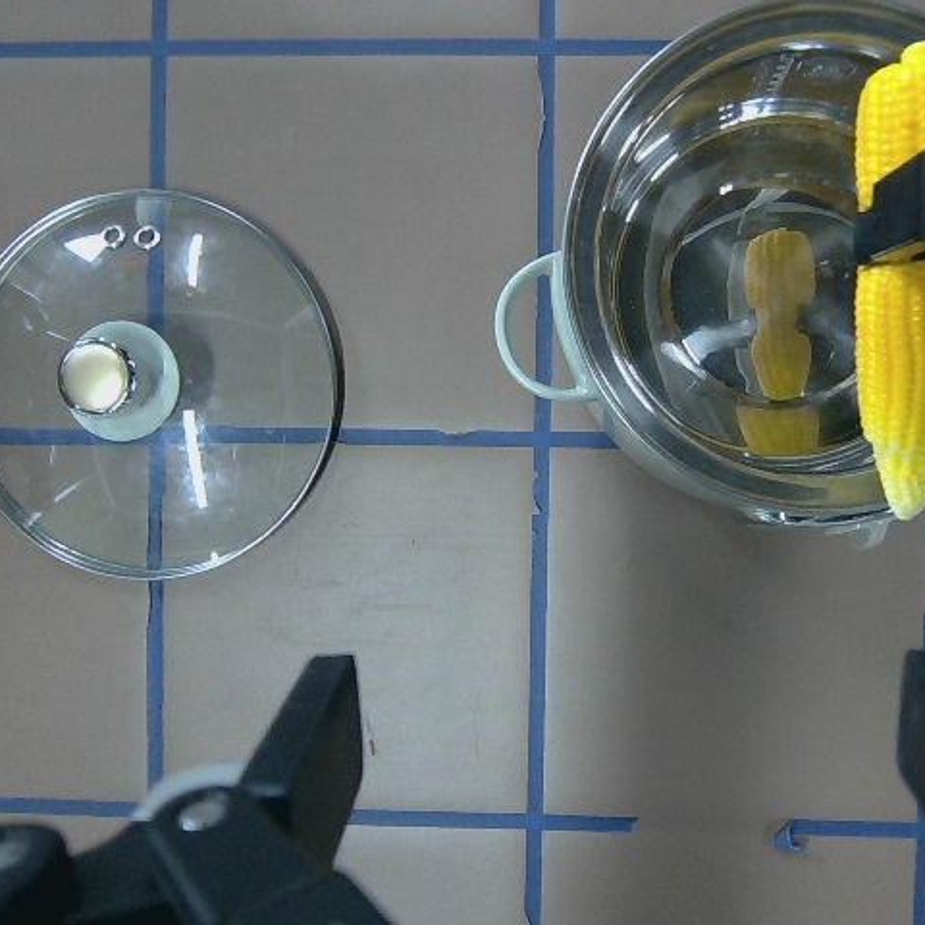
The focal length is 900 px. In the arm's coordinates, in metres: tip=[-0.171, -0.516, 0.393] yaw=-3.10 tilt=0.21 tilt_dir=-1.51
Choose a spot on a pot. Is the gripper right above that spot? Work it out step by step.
Pot: at (725, 143)
Spot straight below the gripper: (601, 522)
Offset right in the picture ≈ 0.068 m
Offset up in the picture ≈ 0.205 m
Picture right, in the arm's axes = (cos(yaw), sin(yaw)) = (cos(-3.10), sin(-3.10)) = (-0.999, -0.042)
Picture up, in the arm's axes = (-sin(yaw), cos(yaw)) = (0.042, -0.999)
Move = offset right × picture right + offset up × picture up = 0.068 × (-0.999, -0.042) + 0.205 × (0.042, -0.999) = (-0.059, -0.208) m
Goal = tip + move = (-0.171, -0.516) + (-0.059, -0.208) = (-0.230, -0.724) m
Length of the move = √((-0.059)² + (-0.208)²) = 0.216 m
Lined up (within 0.02 m)? 0.216 ≥ 0.02, so no
